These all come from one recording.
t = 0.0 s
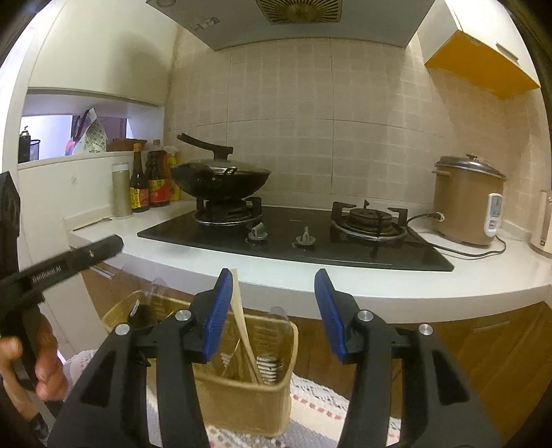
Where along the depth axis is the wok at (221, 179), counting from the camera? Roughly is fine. approx. 493 millimeters
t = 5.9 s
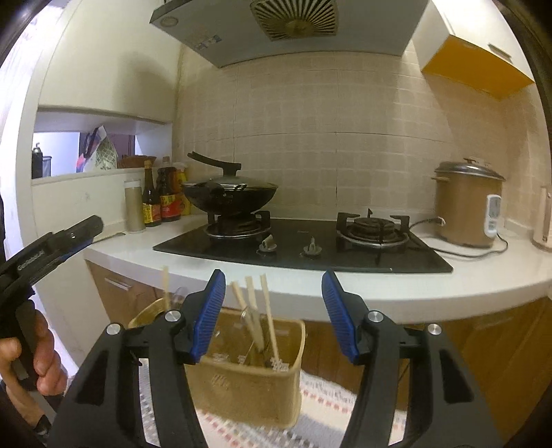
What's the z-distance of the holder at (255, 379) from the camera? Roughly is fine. approx. 144 millimeters
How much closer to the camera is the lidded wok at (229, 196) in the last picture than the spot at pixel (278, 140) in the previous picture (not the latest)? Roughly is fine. 279 millimeters
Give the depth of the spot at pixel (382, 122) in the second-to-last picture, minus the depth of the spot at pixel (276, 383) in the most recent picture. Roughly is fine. 550 millimeters
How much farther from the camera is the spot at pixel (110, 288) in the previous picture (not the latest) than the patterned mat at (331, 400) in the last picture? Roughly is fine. 252 millimeters
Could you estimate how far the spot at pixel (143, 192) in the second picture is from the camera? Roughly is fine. approx. 743 millimeters
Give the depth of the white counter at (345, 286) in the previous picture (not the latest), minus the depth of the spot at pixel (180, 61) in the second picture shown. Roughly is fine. -571 millimeters
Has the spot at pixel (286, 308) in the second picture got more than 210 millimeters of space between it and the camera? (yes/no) yes
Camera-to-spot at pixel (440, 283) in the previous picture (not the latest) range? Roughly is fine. approx. 268 millimeters
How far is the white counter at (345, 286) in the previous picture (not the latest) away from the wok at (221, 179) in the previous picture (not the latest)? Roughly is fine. approx. 367 millimeters
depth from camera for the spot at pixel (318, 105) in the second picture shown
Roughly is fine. approx. 777 millimeters
